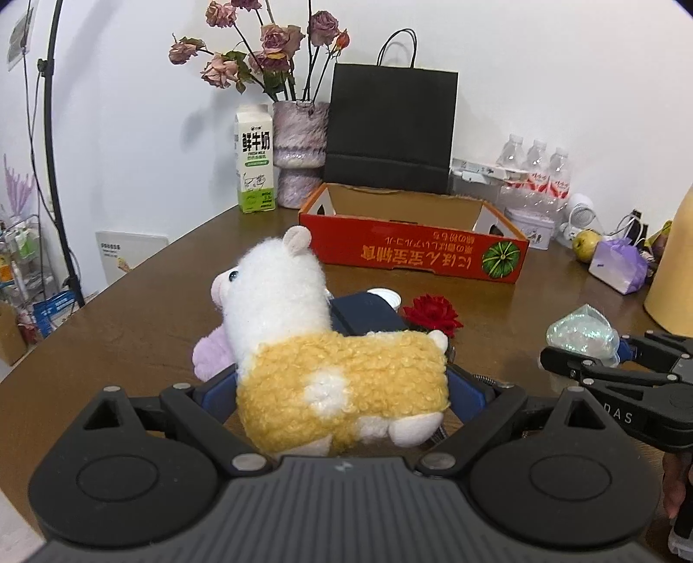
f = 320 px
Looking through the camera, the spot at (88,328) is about 283 mm away.
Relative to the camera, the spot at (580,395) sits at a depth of 80 mm.
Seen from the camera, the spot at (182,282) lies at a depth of 385 mm.
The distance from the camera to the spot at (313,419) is 107 mm.
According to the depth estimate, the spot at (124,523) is 33 mm from the camera.
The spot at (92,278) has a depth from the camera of 1118 mm.
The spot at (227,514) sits 42 mm from the camera.
